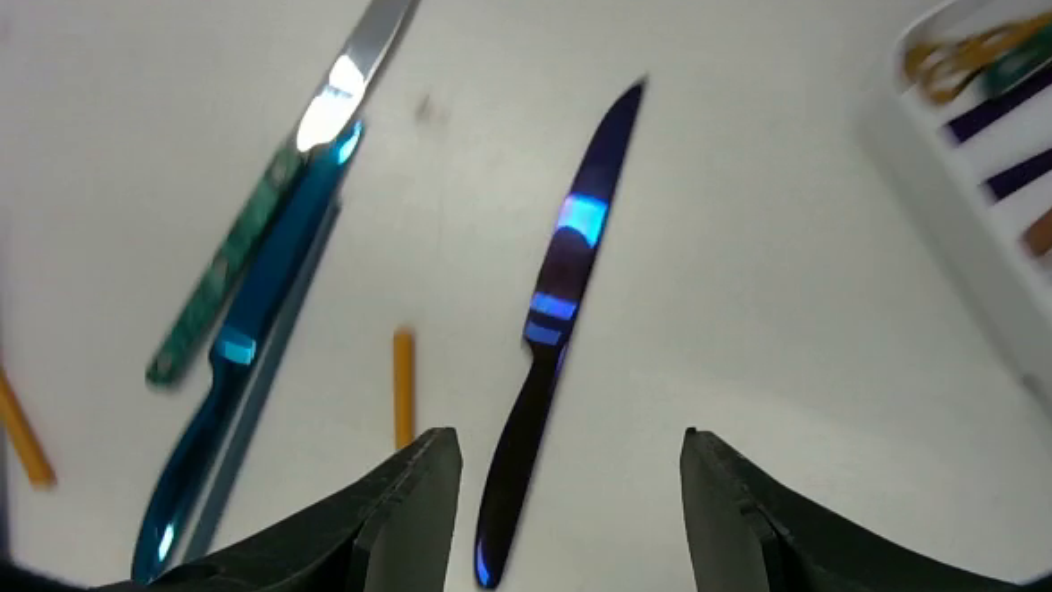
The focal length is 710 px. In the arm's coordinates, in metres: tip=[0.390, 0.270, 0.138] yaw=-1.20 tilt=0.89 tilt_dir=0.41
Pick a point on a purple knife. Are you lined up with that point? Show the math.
Purple knife: at (555, 322)
Spot straight below the gripper: (585, 407)
Gap right in the image ≈ -0.012 m
Gap up in the image ≈ 0.035 m
Image right, in the arm's axes = (cos(yaw), sin(yaw)) = (cos(-1.20), sin(-1.20)) = (0.362, -0.932)
Image up, in the arm's axes = (-sin(yaw), cos(yaw)) = (0.932, 0.362)
Move = gap right × image right + gap up × image up = -0.012 × (0.362, -0.932) + 0.035 × (0.932, 0.362) = (0.028, 0.024) m
Goal = tip + move = (0.390, 0.270) + (0.028, 0.024) = (0.418, 0.294) m
Distance to move = √(0.028² + 0.024²) = 0.037 m
Lined up (within 0.02 m)? 0.037 ≥ 0.02, so no
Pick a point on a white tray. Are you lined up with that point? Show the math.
White tray: at (967, 188)
Spot straight below the gripper: (585, 407)
Gap right in the image ≈ 0.132 m
Gap up in the image ≈ 0.076 m
Image right, in the arm's axes = (cos(yaw), sin(yaw)) = (cos(-1.20), sin(-1.20)) = (0.362, -0.932)
Image up, in the arm's axes = (-sin(yaw), cos(yaw)) = (0.932, 0.362)
Move = gap right × image right + gap up × image up = 0.132 × (0.362, -0.932) + 0.076 × (0.932, 0.362) = (0.119, -0.096) m
Goal = tip + move = (0.390, 0.270) + (0.119, -0.096) = (0.509, 0.174) m
Distance to move = √(0.119² + (-0.096)²) = 0.153 m
Lined up (within 0.02 m)? 0.153 ≥ 0.02, so no
